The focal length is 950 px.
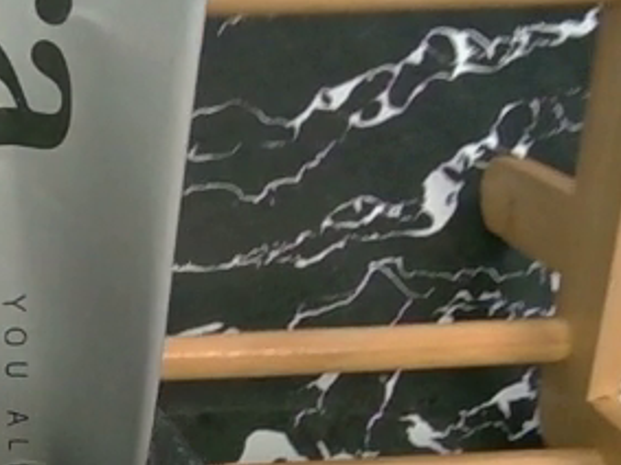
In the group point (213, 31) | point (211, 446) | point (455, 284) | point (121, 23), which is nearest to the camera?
point (121, 23)

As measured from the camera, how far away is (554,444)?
0.356 metres

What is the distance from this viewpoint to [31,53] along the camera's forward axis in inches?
3.09

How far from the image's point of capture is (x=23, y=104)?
8.0cm

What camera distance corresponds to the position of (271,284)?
15.04 inches

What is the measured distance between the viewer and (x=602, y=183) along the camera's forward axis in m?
0.327

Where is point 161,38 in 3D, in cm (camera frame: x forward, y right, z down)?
(8.0, -1.3, -1.6)

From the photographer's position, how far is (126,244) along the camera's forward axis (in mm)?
87

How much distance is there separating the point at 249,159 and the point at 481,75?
0.114 meters

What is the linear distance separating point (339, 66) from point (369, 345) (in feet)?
0.510

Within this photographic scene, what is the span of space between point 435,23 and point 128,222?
392 mm

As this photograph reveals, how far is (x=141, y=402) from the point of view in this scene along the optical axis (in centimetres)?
9.6

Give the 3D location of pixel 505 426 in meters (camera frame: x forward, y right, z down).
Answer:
(0.374, 0.070, 0.073)

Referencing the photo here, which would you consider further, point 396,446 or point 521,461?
point 396,446

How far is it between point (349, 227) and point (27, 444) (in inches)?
12.21

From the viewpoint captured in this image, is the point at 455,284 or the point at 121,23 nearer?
the point at 121,23

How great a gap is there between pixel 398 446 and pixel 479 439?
30 mm

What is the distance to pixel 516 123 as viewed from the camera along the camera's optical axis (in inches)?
17.45

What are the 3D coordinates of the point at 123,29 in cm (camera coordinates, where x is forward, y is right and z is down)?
(8.0, -1.6, -1.7)

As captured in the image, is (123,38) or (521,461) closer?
(123,38)

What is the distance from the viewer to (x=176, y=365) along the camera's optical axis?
0.315 meters

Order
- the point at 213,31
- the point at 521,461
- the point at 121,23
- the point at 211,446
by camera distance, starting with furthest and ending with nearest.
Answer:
the point at 213,31, the point at 211,446, the point at 521,461, the point at 121,23

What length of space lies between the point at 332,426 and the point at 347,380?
0.020 metres
